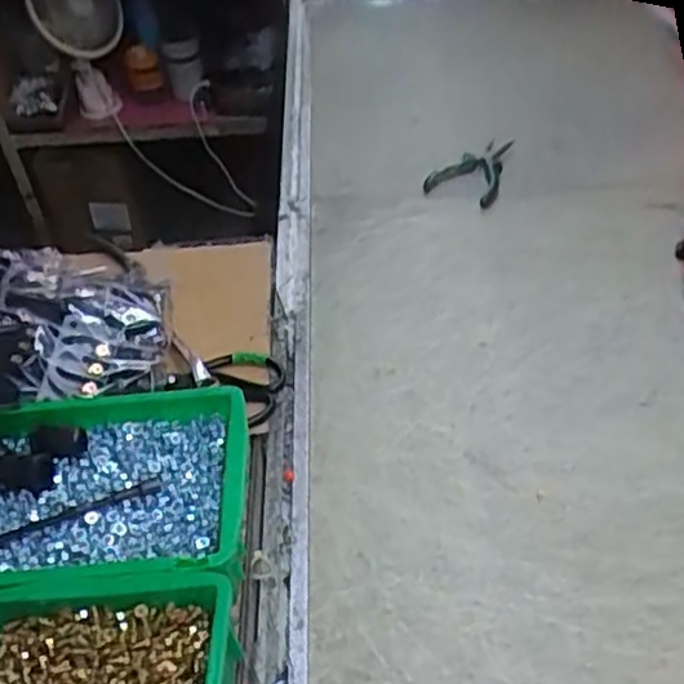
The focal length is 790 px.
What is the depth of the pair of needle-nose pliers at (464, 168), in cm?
102.7
